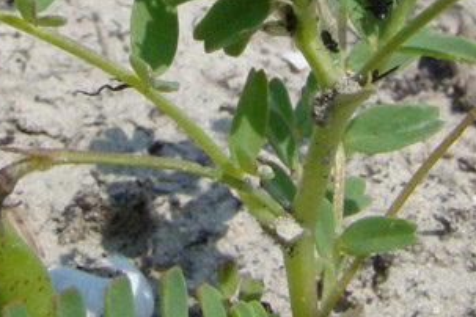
From the lens, the main stem near (308, 218) is about 17.1 cm away.
Judging by eye, the white pebble near (99, 291) is 19.1 cm from the camera.
